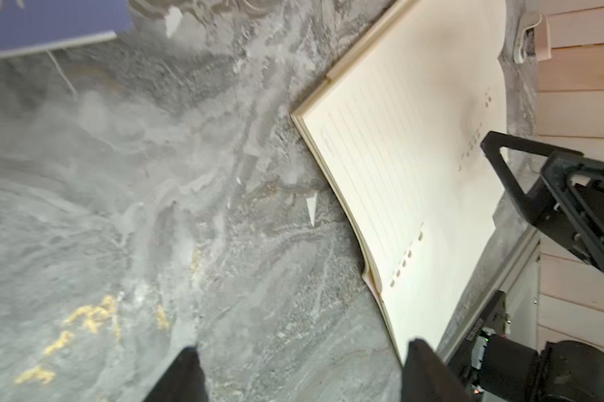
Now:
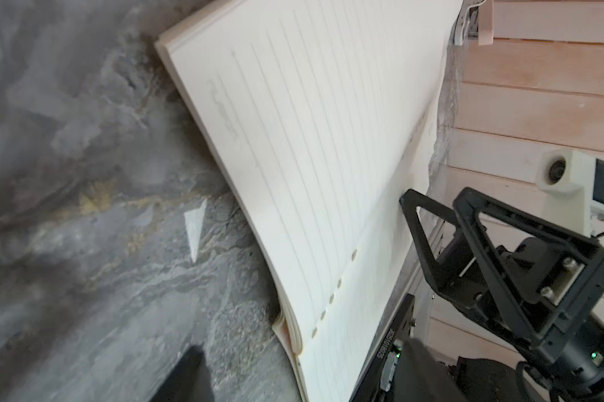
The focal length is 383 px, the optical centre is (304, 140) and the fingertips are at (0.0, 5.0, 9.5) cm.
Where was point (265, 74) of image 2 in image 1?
[341, 123]
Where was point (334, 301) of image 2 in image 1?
[406, 266]
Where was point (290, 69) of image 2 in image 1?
[360, 119]
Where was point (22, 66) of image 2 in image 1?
[247, 137]
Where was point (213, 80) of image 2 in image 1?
[321, 128]
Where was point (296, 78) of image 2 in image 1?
[360, 122]
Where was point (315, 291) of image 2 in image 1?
[389, 255]
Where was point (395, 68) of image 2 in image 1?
[436, 101]
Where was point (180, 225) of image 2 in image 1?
[305, 205]
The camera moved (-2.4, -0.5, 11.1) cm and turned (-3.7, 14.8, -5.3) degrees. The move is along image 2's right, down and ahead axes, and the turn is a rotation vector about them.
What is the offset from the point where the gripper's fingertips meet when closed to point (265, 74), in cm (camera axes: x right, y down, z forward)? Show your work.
Same point in image 1: (341, 123)
Lens distortion: small
With the camera's turn undone = (341, 123) rotated by (3.7, -14.8, 5.3) degrees = (244, 97)
Parallax in y = 97 − 74 = 23 px
Pixels from centre = 97 − 140 = -43 px
Depth = (focal length × move down − pixels from centre × move ahead) / parallax = (383 × (-0.5) − (-43) × 11.1) / 23 = (-191.5 − (-477.3)) / 23 = 285.8 / 23 = 12.4 cm
Right of the camera = (x − centre x) × depth / focal length = (265 − 304) × 12.4 / 383 = -1.3 cm
Down from the camera = (y − centre y) × depth / focal length = (74 − 140) × 12.4 / 383 = -2.1 cm
From the fingertips = (right, down, depth) − fingertips = (-1.3, -2.1, 12.4) − (0.0, 5.0, 9.5) = (-1.3, -7.1, 2.9) cm
Would closing now pinch that exact spot? no
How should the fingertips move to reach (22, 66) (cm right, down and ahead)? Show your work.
Same point in image 1: (247, 137)
Lens distortion: small
With the camera's turn undone = (247, 137) rotated by (3.7, -14.8, 5.3) degrees = (141, 100)
Parallax in x = 141 − 22 = 119 px
Pixels from centre = 141 − 304 = -163 px
Depth = (focal length × move right − pixels from centre × move ahead) / parallax = (383 × (-2.4) − (-163) × 11.1) / 119 = (-919.2 − (-1809.3)) / 119 = 890.1 / 119 = 7.5 cm
Right of the camera = (x − centre x) × depth / focal length = (22 − 304) × 7.5 / 383 = -5.5 cm
Down from the camera = (y − centre y) × depth / focal length = (66 − 140) × 7.5 / 383 = -1.4 cm
From the fingertips = (right, down, depth) − fingertips = (-5.5, -1.4, 7.5) − (0.0, 5.0, 9.5) = (-5.5, -6.4, -2.0) cm
Would closing now pinch that exact spot? no
